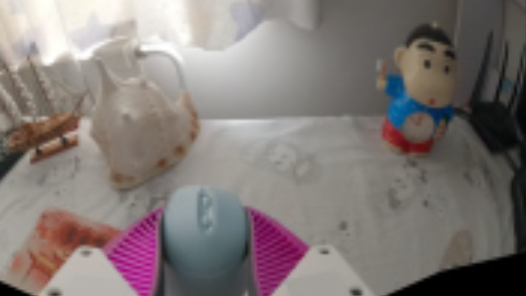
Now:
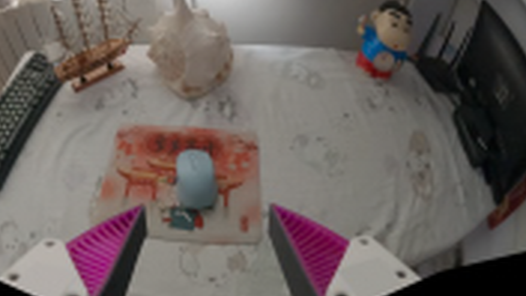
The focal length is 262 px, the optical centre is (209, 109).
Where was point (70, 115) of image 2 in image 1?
[18, 184]
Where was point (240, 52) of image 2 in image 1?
[209, 129]
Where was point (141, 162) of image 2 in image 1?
[48, 250]
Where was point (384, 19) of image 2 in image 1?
[411, 57]
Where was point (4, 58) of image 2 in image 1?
hidden
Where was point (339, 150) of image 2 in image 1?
hidden
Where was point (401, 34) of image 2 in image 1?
[440, 76]
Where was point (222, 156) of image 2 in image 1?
hidden
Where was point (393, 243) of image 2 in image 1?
out of view
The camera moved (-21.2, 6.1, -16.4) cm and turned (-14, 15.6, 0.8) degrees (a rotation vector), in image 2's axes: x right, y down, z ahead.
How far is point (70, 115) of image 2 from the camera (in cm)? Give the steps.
In image 1: (18, 184)
Lens distortion: too large to triangulate
Depth by eye ~ 48.7 cm
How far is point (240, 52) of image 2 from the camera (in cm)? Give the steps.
In image 1: (209, 129)
Lens distortion: small
Corrected for the turn = (209, 129) rotated by (14, -15.6, -0.8) degrees = (135, 64)
Disparity in x = 135 - 240 = -105 px
Pixels from centre = 135 - 209 = -74 px
Depth = (focal length * move right - pixels from centre * move ahead) / disparity = (262 * (-21.2) - (-74) * (-16.4)) / (-105) = (-5554.4 - 1213.6) / (-105) = -6768 / (-105) = 64.5 cm
